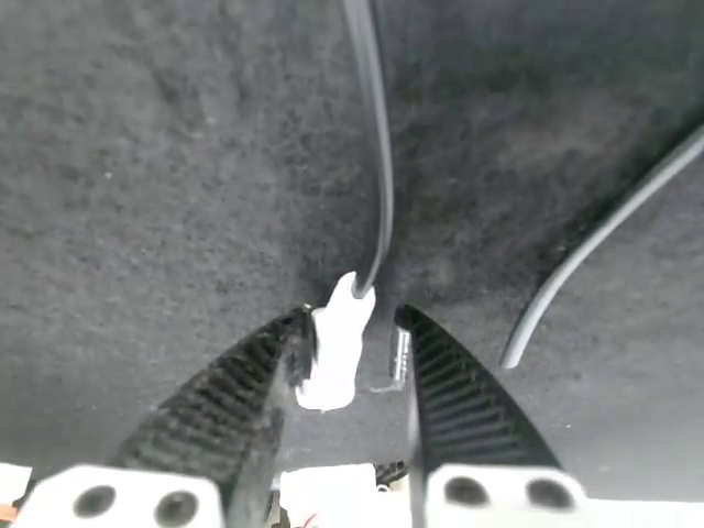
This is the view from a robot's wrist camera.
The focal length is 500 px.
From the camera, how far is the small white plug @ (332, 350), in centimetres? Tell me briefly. The small white plug @ (332, 350) sits 12.2 centimetres from the camera.
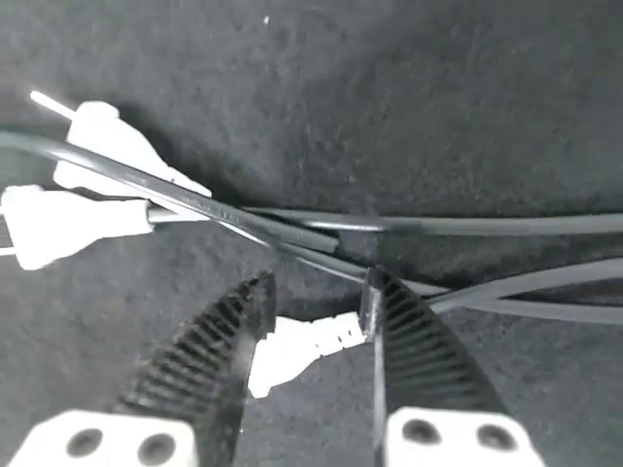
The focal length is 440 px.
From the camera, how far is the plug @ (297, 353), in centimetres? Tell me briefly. The plug @ (297, 353) sits 13.6 centimetres from the camera.
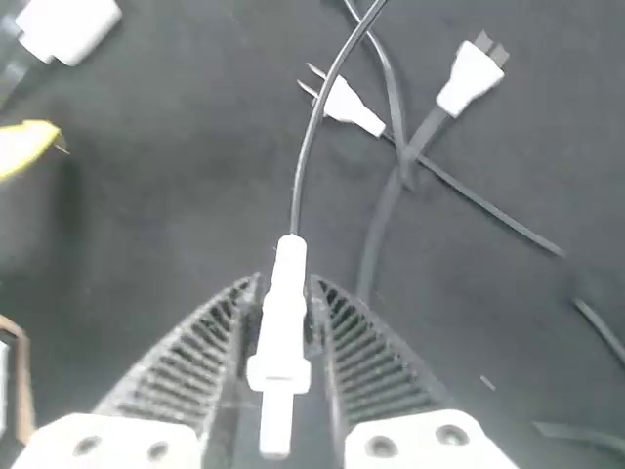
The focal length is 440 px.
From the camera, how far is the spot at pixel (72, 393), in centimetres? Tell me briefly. The spot at pixel (72, 393) sits 25.5 centimetres from the camera.
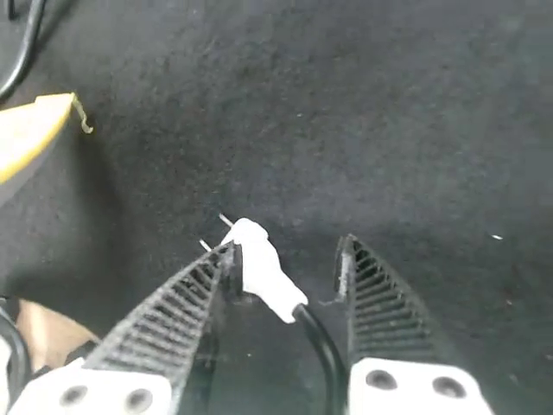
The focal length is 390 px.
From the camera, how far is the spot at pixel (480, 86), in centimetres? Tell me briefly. The spot at pixel (480, 86) sits 12.4 centimetres from the camera.
